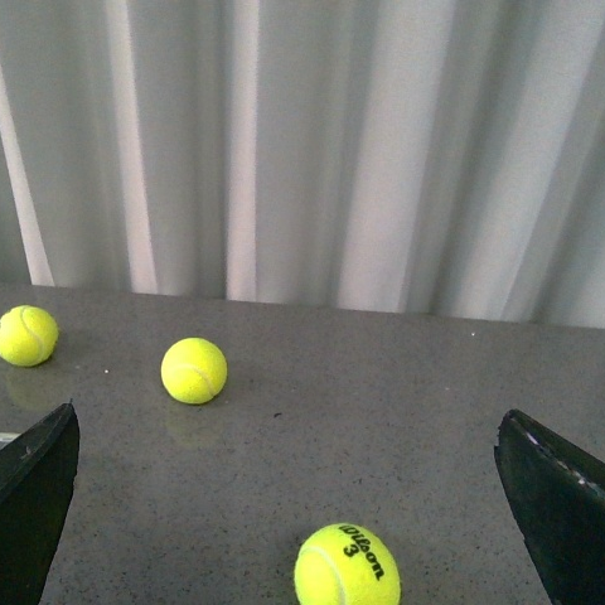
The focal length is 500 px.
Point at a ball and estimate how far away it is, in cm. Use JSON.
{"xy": [345, 566], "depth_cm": 30.7}
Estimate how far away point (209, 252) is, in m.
0.71
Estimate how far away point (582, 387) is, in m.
0.57
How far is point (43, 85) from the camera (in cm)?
60.3
